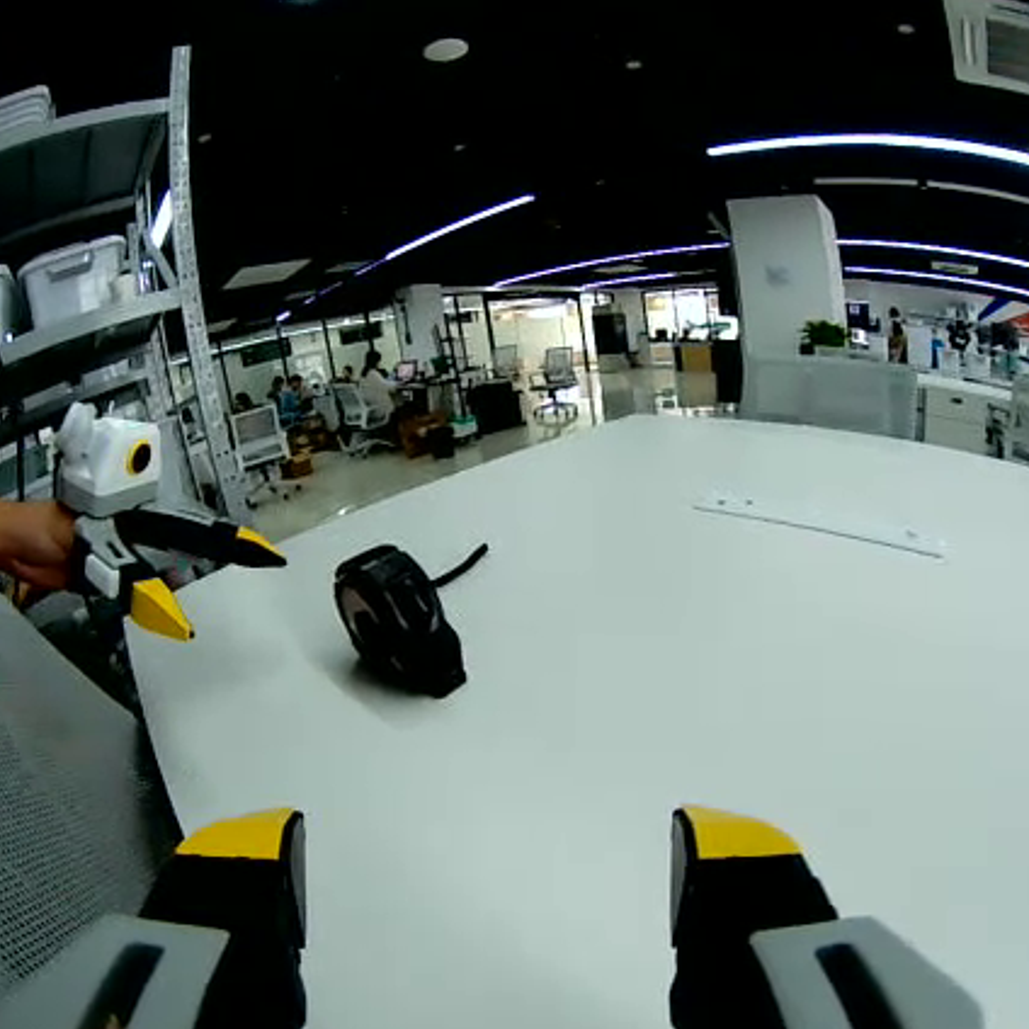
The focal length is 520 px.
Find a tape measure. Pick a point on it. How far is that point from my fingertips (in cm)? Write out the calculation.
Where the fingertips would meet: pixel (506, 810), depth ≈ 12.5 cm
Tape measure: pixel (399, 615), depth ≈ 30.9 cm
Ahead = object depth − fingertip depth = 30.9 − 12.5 = 18.4 cm
Right of the fingertips ≈ -6.0 cm
Down from the fingertips ≈ -3.8 cm
Distance = √(ahead² + right² + down²) = √(18.4² + (-6.0)² + (-3.8)²) = 19.7 cm
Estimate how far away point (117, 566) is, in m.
0.280
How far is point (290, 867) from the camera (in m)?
0.080
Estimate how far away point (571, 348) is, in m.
4.991
